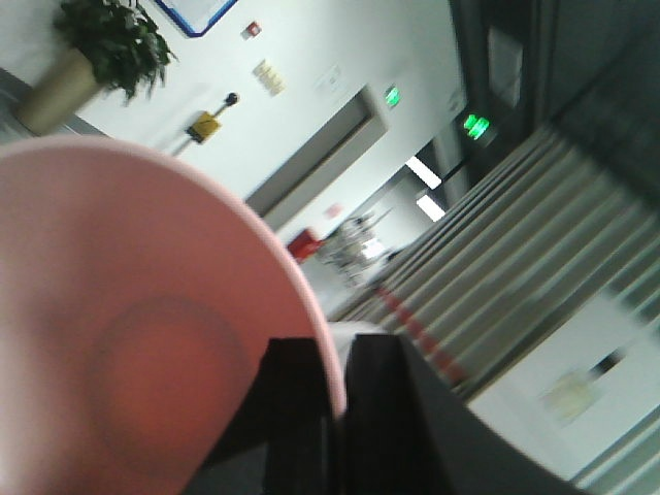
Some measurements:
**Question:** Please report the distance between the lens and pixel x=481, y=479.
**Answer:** The depth of pixel x=481, y=479 is 6.9 cm.

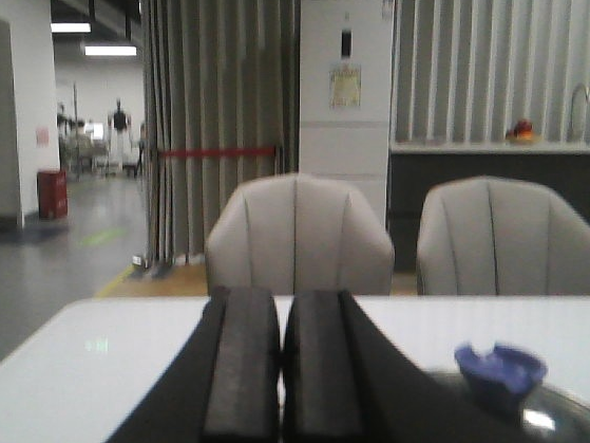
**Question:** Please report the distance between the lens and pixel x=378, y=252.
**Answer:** The depth of pixel x=378, y=252 is 130.9 cm.

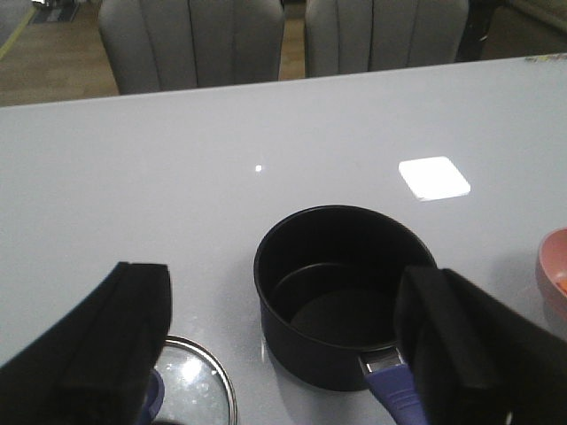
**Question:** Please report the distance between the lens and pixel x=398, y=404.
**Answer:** The depth of pixel x=398, y=404 is 30.2 cm.

